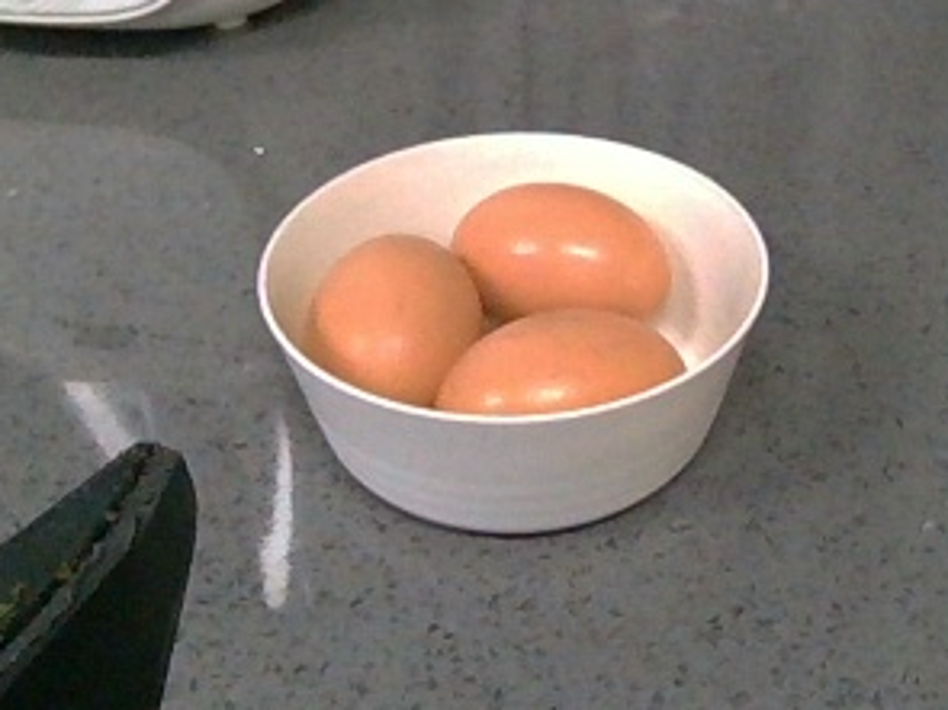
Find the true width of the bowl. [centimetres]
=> around 11.2 centimeters
